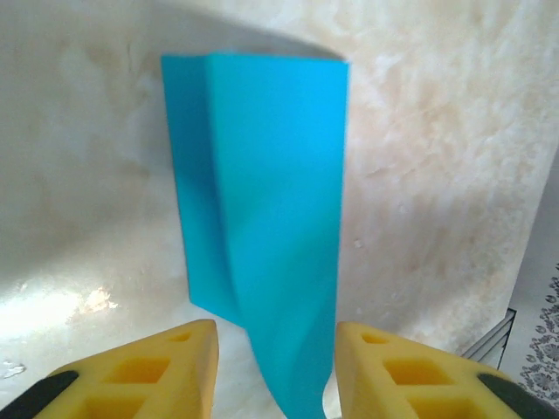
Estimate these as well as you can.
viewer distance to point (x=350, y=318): 23.8 cm
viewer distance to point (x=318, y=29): 15.4 cm
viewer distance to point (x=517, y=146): 38.8 cm
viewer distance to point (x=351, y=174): 19.7 cm
